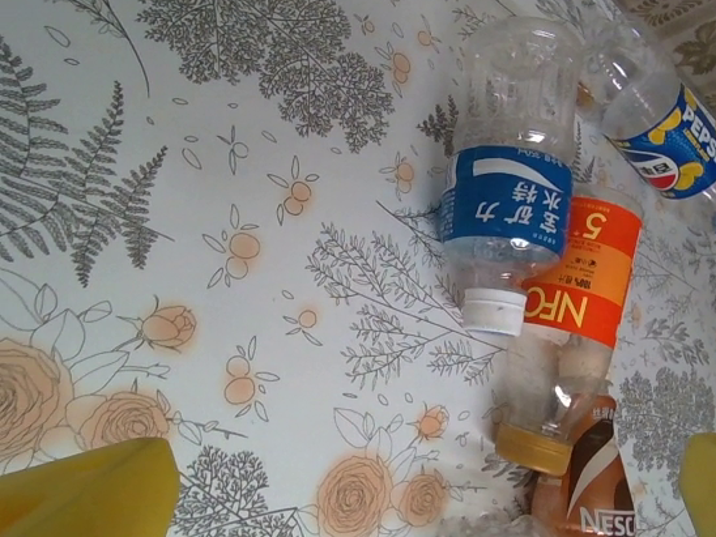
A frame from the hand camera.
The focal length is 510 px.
Operator: A stop to keep the orange-labelled bottle located at (587, 508) from being shoved away by the gripper should go on which side of the orange-labelled bottle located at (587, 508), right or left, in the camera's view?
Robot: right
Operator: Rotate this image 180 degrees: would the blue-labelled bottle located at (506, 201) then appear higher than the orange-labelled bottle located at (587, 508)?
Robot: no
